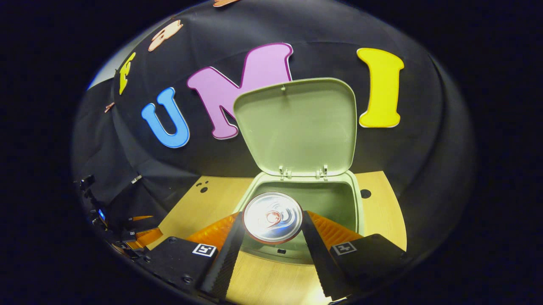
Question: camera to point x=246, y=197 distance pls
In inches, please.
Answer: Somewhere near 9.1 inches.

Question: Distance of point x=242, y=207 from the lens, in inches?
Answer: About 8.5 inches from the camera.

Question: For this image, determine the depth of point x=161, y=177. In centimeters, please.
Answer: About 73.3 centimeters.

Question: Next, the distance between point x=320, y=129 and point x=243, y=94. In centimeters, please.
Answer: 13.2 centimeters or so.

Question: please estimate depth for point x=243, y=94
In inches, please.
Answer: Maybe 7.4 inches.

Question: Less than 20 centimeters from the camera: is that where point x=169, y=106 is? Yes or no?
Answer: no

